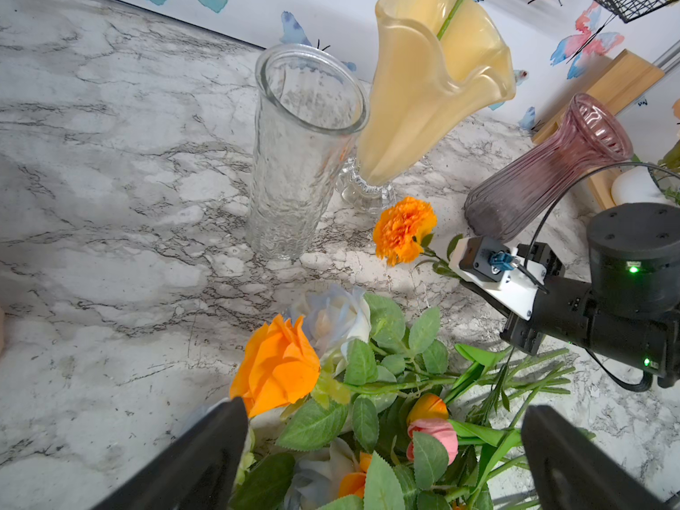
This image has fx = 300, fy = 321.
In top-left-origin pixel coordinates, would checking whether the y of the purple vase at (x=505, y=203) is below the y of the pink rose at (x=446, y=431) numerically return true?
=> Yes.
Reading the image from its left edge, does the yellow vase at (x=437, y=79) come later than the orange rose at (x=277, y=377)?
=> Yes.
Would the orange rose at (x=277, y=377) need a longer hook than the purple vase at (x=505, y=203) to pull it in to the camera?
=> No.
Numbering them 1 and 2 from the right in this photo, which gets number 1, the orange rose at (x=277, y=377) or the yellow vase at (x=437, y=79)?
=> The yellow vase.
From the camera's perspective, should a hand pushing the purple vase at (x=505, y=203) sideways toward the gripper start on its right or left side?
=> Right.
